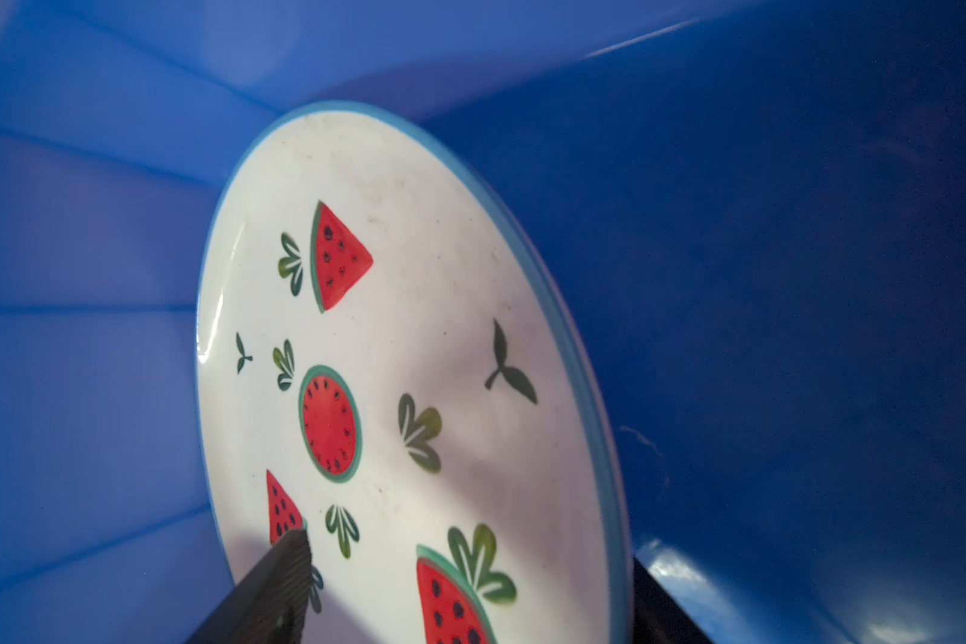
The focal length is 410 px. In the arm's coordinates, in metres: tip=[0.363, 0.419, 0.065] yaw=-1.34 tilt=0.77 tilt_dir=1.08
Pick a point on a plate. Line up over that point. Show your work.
Plate: at (403, 418)
Going straight down, the gripper lands at: (470, 533)
Gap right in the picture ≈ -0.026 m
Gap up in the picture ≈ 0.024 m
Picture right, in the arm's axes = (cos(yaw), sin(yaw)) = (cos(-1.34), sin(-1.34)) = (0.229, -0.973)
Picture up, in the arm's axes = (-sin(yaw), cos(yaw)) = (0.973, 0.229)
Move = gap right · picture right + gap up · picture up = -0.026 · (0.229, -0.973) + 0.024 · (0.973, 0.229) = (0.017, 0.031) m
New position = tip + move = (0.363, 0.419) + (0.017, 0.031) = (0.380, 0.450) m
Length of the move = √(0.017² + 0.031²) = 0.035 m
Lined up before the move (within 0.02 m)? 0.035 ≥ 0.02, so no
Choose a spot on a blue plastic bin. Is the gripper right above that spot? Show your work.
Blue plastic bin: at (752, 148)
Going straight down, the gripper lands at: (470, 533)
Gap right in the picture ≈ 0.059 m
Gap up in the picture ≈ 0.087 m
Picture right, in the arm's axes = (cos(yaw), sin(yaw)) = (cos(-1.34), sin(-1.34)) = (0.229, -0.973)
Picture up, in the arm's axes = (-sin(yaw), cos(yaw)) = (0.973, 0.229)
Move = gap right · picture right + gap up · picture up = 0.059 · (0.229, -0.973) + 0.087 · (0.973, 0.229) = (0.098, -0.037) m
New position = tip + move = (0.363, 0.419) + (0.098, -0.037) = (0.461, 0.382) m
Length of the move = √(0.098² + (-0.037)²) = 0.105 m
Lined up (within 0.02 m)? 0.105 ≥ 0.02, so no
